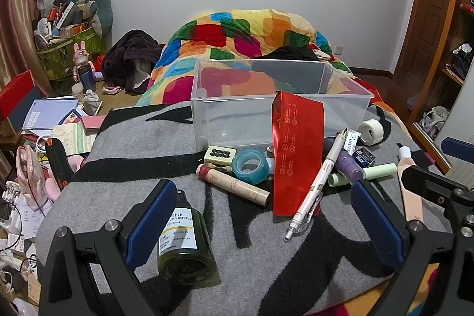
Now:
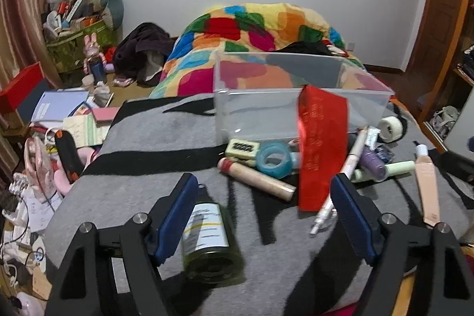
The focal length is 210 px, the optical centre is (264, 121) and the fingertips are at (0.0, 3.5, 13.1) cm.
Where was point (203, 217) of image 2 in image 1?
[176, 220]
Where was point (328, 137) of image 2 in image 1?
[302, 142]
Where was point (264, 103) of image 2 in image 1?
[245, 109]
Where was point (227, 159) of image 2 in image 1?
[204, 165]
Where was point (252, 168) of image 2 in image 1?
[229, 173]
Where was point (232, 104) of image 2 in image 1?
[213, 111]
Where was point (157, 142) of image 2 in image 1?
[140, 150]
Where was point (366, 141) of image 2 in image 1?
[345, 145]
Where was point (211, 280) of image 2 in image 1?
[185, 281]
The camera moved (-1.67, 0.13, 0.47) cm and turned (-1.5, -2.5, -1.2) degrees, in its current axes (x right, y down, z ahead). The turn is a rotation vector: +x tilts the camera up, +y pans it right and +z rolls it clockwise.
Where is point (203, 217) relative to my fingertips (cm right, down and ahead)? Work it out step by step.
Match in image 1: (176, 220)
Lens distortion: too large to triangulate
Estimated depth ~ 12.9 cm
Right of the camera ~ -4.2 cm
Down from the camera ~ 6.6 cm
From the fingertips = (right, down, depth) - fingertips = (-4.2, 6.6, 12.9) - (0.0, 3.5, 13.1) = (-4.2, 3.1, -0.2) cm
If I closed now, would that point be between the fingertips? no
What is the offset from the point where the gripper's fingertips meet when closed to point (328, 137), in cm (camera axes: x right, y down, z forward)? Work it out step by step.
Match in image 1: (302, 142)
Lens distortion: too large to triangulate
Estimated depth ~ 20.2 cm
Right of the camera ~ 6.4 cm
Down from the camera ~ 1.6 cm
From the fingertips = (right, down, depth) - fingertips = (6.4, 1.6, 20.2) - (0.0, 3.5, 13.1) = (6.4, -1.9, 7.1) cm
If I closed now, would that point be between the fingertips? no
